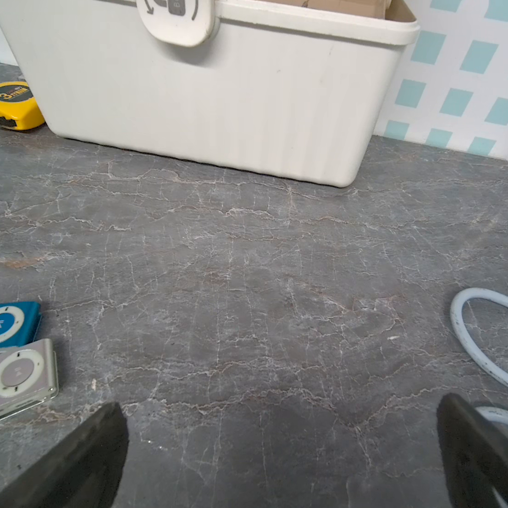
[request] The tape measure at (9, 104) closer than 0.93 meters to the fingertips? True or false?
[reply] true
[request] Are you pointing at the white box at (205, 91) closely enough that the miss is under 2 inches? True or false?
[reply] false
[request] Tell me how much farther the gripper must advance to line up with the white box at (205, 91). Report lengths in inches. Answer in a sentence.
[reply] The approach-axis offset between the TCP and the white box at (205, 91) is 8.3 inches.
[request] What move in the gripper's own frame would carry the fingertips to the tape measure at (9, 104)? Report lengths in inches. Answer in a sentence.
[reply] Measured from the fingertips in gripper coordinates, the tape measure at (9, 104) lies 10.2 inches to the left, 2.9 inches up and 10.2 inches forward.
